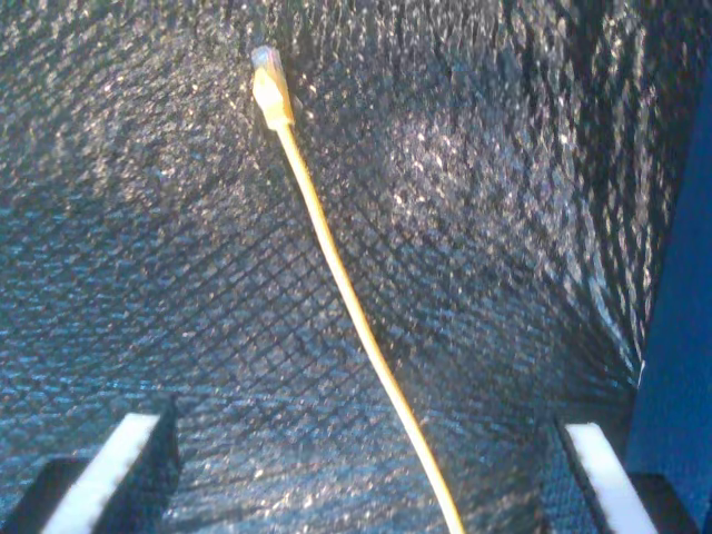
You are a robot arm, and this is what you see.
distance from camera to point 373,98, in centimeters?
Relative to the camera, point 373,98 sits at a depth of 32.3cm.
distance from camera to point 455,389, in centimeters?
Relative to the camera, point 455,389 sits at a depth of 34.5cm.
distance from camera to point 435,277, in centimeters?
Relative to the camera, point 435,277 sits at a depth of 33.4cm.
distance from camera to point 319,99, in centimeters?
Relative to the camera, point 319,99 sits at a depth of 32.2cm.
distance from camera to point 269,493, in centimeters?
Relative to the camera, point 269,493 sits at a depth of 34.5cm.
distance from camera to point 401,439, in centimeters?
Relative to the camera, point 401,439 sits at a depth of 34.5cm.
